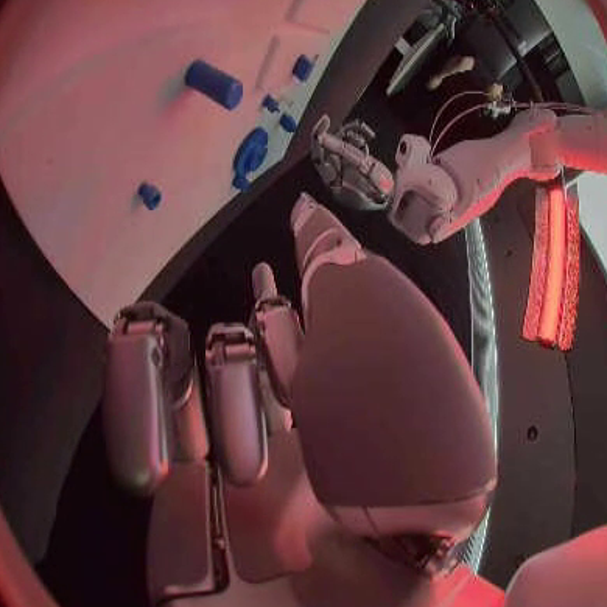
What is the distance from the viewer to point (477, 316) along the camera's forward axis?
1.421 metres

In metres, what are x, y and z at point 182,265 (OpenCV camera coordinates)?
(-0.200, -0.050, 0.314)

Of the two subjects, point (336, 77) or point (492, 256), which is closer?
point (336, 77)

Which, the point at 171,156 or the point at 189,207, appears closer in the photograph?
the point at 171,156

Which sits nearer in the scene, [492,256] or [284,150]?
[284,150]

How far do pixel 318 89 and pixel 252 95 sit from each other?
191 millimetres

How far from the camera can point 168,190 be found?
165 millimetres

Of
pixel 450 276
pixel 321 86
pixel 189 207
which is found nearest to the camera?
pixel 189 207

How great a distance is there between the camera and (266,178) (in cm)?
42.9

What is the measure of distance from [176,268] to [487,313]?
2036 millimetres

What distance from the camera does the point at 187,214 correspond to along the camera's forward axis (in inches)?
8.77

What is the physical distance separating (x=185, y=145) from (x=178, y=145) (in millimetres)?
11

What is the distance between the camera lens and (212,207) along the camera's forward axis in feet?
0.903

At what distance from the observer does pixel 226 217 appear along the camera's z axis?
14.45 inches

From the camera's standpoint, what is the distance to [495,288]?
1.350 metres

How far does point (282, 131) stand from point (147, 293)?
0.292m

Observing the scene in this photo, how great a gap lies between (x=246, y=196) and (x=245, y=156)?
16.3 cm

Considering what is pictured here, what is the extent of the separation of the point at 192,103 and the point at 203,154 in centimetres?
6.4

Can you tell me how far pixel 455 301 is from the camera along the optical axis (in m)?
1.435

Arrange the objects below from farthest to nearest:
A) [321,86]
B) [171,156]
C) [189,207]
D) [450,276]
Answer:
[450,276]
[321,86]
[189,207]
[171,156]

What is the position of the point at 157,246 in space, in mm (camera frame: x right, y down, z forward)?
(-163, -50, 201)

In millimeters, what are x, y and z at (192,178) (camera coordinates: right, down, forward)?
(-118, -104, 189)

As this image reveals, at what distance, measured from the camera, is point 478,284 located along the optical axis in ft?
5.093
